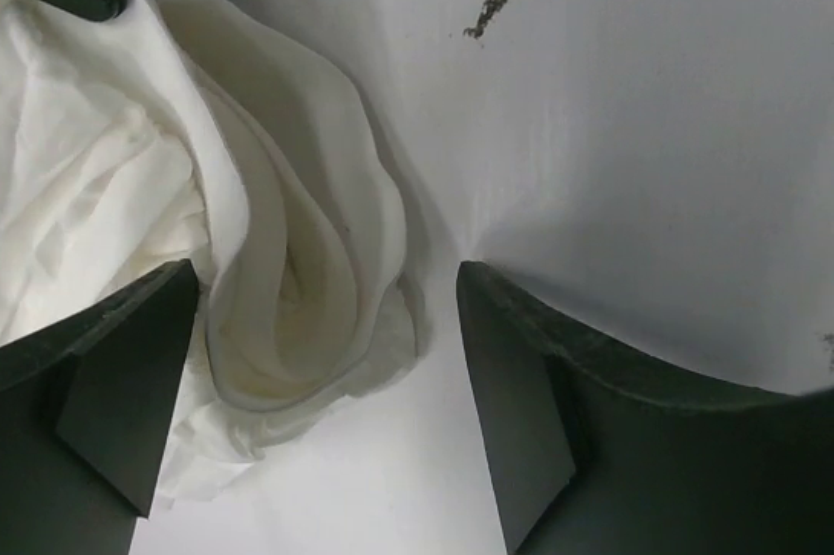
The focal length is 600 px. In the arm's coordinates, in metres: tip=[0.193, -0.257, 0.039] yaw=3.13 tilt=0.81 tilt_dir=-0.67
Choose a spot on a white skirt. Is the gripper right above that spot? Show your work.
White skirt: pixel (300, 272)
Where the gripper would land: (368, 245)
Gap right in the picture ≈ -0.014 m
Gap up in the picture ≈ -0.008 m
Picture right, in the arm's axes = (cos(yaw), sin(yaw)) = (cos(3.13), sin(3.13)) = (-1.000, 0.012)
Picture up, in the arm's axes = (-sin(yaw), cos(yaw)) = (-0.012, -1.000)
Move = gap right × picture right + gap up × picture up = -0.014 × (-1.000, 0.012) + (-0.008) × (-0.012, -1.000) = (0.014, 0.008) m
Goal = tip + move = (0.193, -0.257) + (0.014, 0.008) = (0.207, -0.249) m
Length of the move = √(0.014² + 0.008²) = 0.016 m
Lined up (within 0.02 m)? 0.016 < 0.02, so yes
